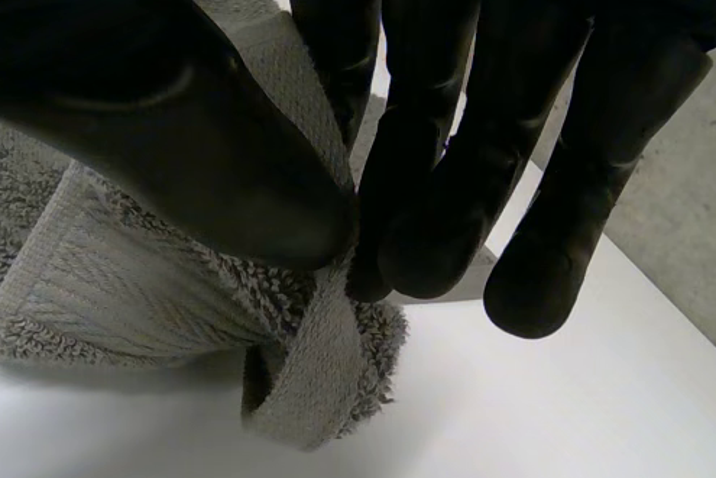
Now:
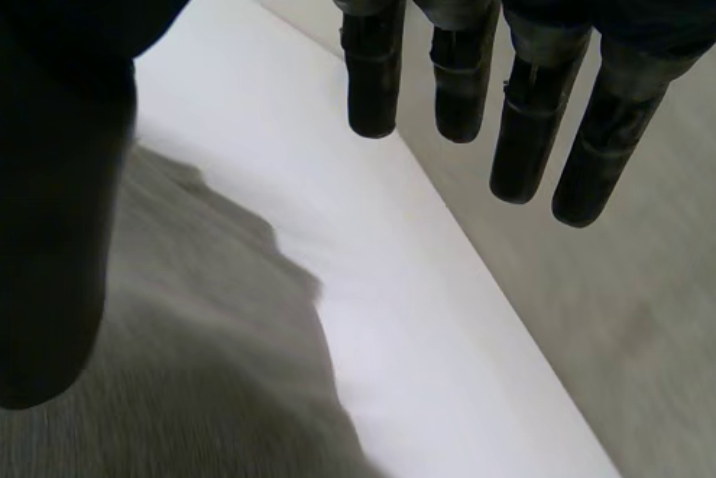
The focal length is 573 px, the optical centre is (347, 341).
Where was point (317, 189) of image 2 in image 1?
out of view
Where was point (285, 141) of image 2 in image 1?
out of view
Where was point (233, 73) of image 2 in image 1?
out of view
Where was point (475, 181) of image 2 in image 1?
out of view
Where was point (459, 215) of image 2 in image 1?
out of view
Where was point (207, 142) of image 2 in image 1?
out of view
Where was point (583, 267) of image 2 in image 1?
out of view
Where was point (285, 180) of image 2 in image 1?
out of view
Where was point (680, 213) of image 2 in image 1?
out of view
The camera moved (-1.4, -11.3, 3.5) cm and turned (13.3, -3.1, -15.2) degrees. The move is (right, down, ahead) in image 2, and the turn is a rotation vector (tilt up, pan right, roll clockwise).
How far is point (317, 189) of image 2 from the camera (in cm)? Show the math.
Match in image 1: out of view, so can't triangulate
Estimated depth ≈ 50.0 cm
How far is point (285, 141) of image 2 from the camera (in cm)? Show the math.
Match in image 1: out of view, so can't triangulate
Estimated depth ≈ 51.6 cm
